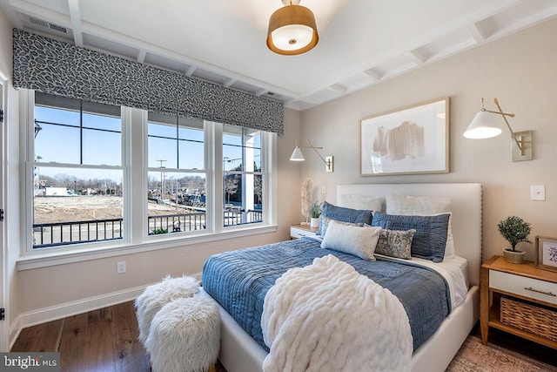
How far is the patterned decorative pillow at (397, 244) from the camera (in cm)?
210.2
